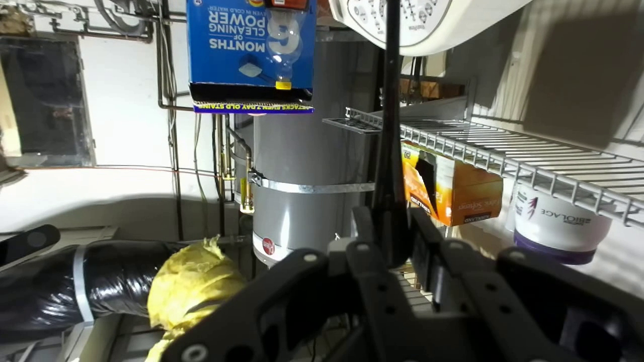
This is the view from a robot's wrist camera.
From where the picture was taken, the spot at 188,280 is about 1.77 metres away.
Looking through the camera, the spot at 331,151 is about 1.38 metres away.
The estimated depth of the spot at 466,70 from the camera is 1.02 metres.
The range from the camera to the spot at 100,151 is 2.28 metres.
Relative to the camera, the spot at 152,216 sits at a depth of 2.44 metres.
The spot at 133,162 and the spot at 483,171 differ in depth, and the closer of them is the spot at 483,171.
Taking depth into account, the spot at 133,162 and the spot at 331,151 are 1.56 metres apart.
